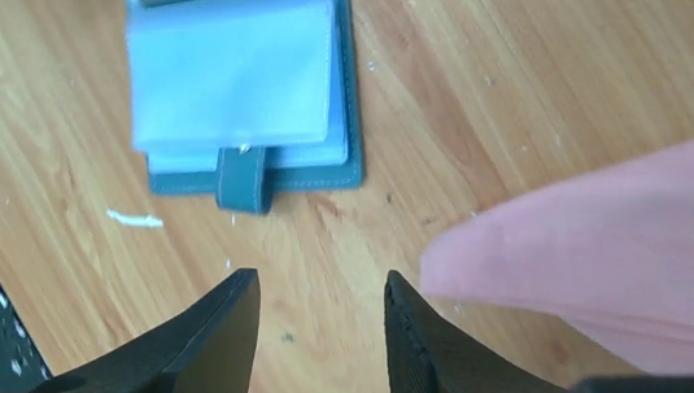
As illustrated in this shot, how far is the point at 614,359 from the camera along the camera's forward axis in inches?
8.18

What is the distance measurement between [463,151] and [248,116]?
3.32 inches

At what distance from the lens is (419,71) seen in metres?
0.213

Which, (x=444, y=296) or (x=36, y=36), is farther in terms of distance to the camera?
(x=36, y=36)

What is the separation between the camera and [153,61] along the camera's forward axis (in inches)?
9.25

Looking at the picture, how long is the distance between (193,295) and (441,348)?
0.201 m

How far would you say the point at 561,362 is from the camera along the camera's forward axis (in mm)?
215

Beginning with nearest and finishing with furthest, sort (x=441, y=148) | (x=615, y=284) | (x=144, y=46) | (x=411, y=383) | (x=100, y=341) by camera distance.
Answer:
(x=411, y=383)
(x=615, y=284)
(x=441, y=148)
(x=144, y=46)
(x=100, y=341)

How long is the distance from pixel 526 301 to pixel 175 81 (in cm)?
16.4

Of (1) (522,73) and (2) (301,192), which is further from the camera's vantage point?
(2) (301,192)

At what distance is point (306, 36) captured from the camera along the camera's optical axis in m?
0.209

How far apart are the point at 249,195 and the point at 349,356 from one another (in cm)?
8.4

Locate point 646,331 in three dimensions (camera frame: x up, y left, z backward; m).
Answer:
(-0.046, -0.103, -0.191)

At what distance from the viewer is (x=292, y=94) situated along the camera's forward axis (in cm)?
21.2

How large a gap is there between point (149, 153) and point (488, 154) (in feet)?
0.477

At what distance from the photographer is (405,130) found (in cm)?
21.9

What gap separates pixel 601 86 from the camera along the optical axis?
19.3cm

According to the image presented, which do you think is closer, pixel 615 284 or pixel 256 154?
pixel 615 284

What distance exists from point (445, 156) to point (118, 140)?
0.514 feet

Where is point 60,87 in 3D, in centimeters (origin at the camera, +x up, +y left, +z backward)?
(5.4, 14.1, -27.2)

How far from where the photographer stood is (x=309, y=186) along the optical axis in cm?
23.1

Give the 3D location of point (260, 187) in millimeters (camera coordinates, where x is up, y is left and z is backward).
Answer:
(4, 35, -224)

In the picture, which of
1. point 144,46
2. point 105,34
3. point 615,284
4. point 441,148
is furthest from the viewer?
point 105,34
